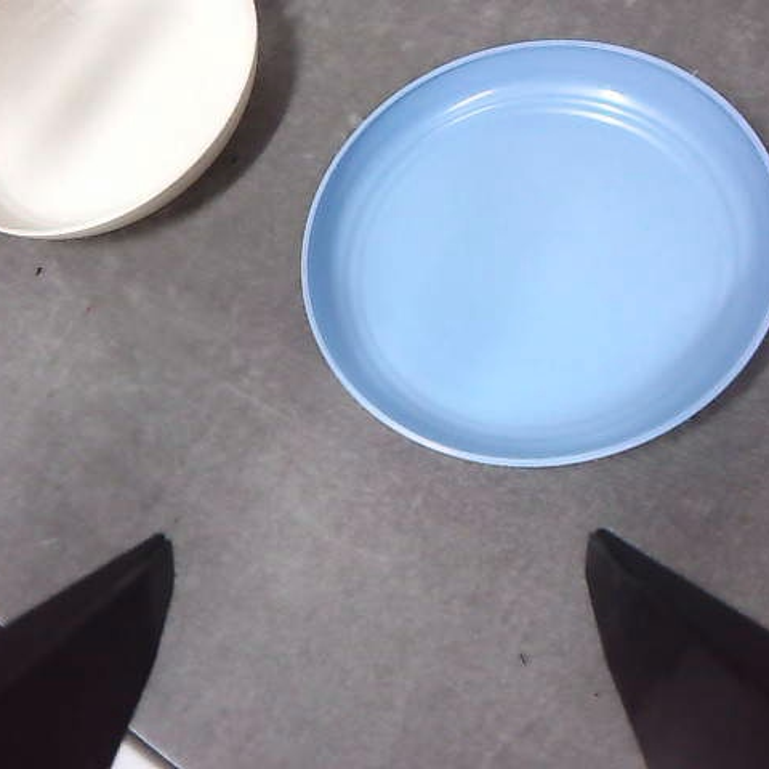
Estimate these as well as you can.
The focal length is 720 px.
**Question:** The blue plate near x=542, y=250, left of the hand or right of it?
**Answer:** Right, that's it.

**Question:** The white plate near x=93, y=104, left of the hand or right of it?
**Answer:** Left, that's it.

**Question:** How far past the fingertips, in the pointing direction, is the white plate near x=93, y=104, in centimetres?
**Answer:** Still 34.3 centimetres.

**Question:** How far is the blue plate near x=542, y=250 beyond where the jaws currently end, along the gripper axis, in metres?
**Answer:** The blue plate near x=542, y=250 is 0.220 metres ahead.

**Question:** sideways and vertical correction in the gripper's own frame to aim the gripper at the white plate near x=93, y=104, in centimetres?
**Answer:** You'd move 16.4 centimetres to the left and 7.0 centimetres up.

